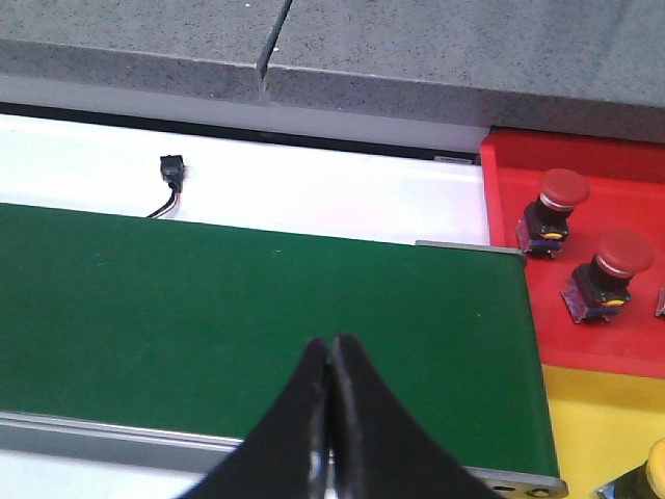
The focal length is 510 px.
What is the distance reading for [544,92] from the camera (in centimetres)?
44.8

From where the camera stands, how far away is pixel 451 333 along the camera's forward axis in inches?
12.67

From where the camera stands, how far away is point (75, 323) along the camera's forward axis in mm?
317

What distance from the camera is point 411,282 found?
345mm

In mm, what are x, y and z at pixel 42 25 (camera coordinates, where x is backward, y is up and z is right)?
(-493, 203, -275)

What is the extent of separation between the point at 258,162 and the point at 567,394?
0.342m

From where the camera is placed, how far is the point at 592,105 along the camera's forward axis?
17.59 inches

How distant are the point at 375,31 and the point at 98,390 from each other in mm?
400

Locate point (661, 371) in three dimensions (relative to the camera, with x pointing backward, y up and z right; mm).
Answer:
(-346, -90, 223)

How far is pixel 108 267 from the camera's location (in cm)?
34.5

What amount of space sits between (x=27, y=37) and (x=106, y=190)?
157 millimetres

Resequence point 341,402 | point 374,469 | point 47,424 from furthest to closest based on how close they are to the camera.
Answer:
point 47,424 > point 341,402 > point 374,469

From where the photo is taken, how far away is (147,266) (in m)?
0.346

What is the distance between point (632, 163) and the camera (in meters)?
0.494

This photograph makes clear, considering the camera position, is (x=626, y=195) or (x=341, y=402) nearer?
(x=341, y=402)

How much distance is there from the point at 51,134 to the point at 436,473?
578 mm

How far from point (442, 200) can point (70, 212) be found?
0.320m

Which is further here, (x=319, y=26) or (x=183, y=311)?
(x=319, y=26)

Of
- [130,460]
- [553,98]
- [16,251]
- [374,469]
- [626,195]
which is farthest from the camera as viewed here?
[626,195]

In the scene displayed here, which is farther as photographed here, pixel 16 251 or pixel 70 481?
pixel 16 251

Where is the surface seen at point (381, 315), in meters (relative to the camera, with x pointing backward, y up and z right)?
(-0.328, -0.050, 0.034)

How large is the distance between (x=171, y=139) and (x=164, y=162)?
0.054m

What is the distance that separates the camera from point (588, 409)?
1.182ft
